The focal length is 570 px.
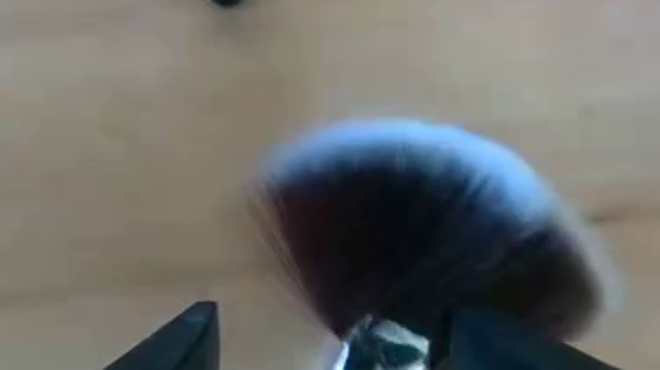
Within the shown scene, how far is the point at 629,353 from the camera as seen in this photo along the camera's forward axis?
147 mm

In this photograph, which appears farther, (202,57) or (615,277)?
(615,277)

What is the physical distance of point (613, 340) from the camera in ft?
0.47

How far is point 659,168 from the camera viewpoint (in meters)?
0.13

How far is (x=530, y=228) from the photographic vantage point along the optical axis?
0.418 ft

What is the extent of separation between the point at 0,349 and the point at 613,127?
137mm

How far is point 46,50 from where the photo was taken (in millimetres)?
98

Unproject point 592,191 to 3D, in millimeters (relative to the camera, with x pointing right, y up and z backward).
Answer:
(57, -2, -130)

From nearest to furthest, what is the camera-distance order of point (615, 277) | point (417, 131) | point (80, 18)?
1. point (80, 18)
2. point (417, 131)
3. point (615, 277)

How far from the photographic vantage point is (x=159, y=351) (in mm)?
78

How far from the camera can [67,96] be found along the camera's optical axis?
10.1 cm

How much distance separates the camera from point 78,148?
10.4cm

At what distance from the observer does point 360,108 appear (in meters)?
0.11

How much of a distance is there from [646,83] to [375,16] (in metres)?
0.06

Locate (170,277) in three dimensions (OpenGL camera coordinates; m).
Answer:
(-0.033, -0.019, -0.115)

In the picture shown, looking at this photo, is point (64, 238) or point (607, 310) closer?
point (64, 238)

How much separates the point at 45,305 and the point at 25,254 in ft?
0.04

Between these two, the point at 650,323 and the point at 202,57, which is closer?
the point at 202,57

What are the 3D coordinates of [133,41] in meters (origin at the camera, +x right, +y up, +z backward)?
(-0.035, 0.025, -0.101)

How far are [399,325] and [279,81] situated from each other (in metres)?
0.06

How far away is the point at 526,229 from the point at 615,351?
47mm

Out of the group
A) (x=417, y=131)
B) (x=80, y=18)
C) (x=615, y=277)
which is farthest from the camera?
(x=615, y=277)
